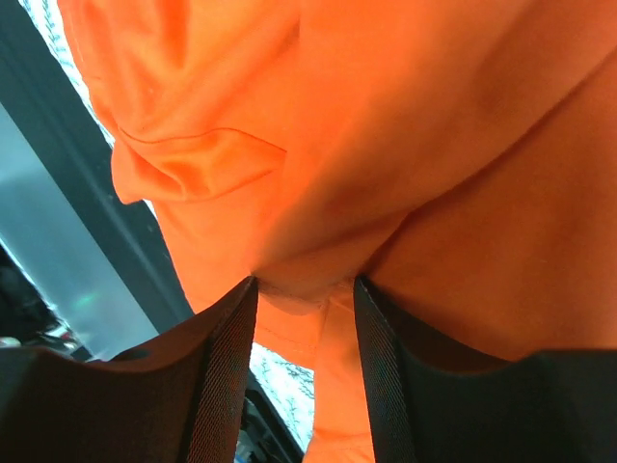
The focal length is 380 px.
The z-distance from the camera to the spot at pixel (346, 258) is 133 millimetres.
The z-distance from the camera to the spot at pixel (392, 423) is 81 millimetres.
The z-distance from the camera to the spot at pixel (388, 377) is 85 millimetres.
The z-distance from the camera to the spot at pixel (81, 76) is 202 millimetres.
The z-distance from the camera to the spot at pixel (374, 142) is 99 millimetres.
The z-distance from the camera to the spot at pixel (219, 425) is 87 millimetres.
